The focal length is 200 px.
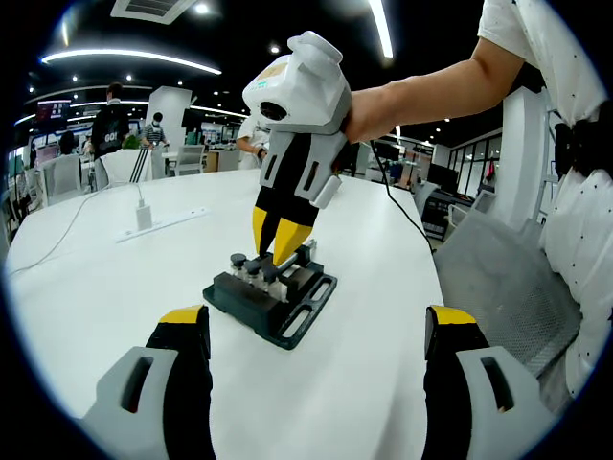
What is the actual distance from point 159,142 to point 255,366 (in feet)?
15.201

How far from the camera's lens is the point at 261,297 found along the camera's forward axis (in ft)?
0.623

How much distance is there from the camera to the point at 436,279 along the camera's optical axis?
1.146ft

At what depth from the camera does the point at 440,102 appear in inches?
6.17

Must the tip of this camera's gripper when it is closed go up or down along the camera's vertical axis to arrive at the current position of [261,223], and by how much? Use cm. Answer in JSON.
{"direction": "up", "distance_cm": 5.9}

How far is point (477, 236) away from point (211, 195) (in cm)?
80.4

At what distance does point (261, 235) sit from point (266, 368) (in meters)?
0.132

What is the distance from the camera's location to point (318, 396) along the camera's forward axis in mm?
130

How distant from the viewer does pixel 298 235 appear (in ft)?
0.595

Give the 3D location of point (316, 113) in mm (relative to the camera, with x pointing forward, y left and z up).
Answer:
(135, -2, 82)

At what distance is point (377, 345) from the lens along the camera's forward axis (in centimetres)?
19.4

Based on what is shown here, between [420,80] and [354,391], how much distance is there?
1.043 ft

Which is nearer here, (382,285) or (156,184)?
(382,285)

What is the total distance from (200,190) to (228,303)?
66.9 cm

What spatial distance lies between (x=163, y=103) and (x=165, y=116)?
0.407 m

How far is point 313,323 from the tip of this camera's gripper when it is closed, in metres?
0.120

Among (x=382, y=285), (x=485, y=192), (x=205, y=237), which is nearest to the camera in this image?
(x=382, y=285)

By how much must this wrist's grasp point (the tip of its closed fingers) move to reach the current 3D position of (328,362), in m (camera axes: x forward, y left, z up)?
(0.053, -0.011, -0.081)

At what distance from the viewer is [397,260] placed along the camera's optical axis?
41.2 centimetres

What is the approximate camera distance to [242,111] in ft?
18.536

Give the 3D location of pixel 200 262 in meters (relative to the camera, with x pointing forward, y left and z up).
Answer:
(0.291, 0.185, -0.063)

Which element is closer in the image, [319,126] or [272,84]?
[272,84]

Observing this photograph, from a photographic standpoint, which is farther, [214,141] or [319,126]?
[214,141]

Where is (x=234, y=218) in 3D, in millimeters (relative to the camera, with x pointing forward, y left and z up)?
(488, 202, 12)

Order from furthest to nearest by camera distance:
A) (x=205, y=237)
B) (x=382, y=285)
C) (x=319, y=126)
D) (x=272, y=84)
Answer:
(x=205, y=237) > (x=382, y=285) > (x=319, y=126) > (x=272, y=84)

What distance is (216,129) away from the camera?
5.613 metres

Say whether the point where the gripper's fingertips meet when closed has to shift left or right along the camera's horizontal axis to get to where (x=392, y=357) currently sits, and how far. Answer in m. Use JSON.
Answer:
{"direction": "right", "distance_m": 0.083}
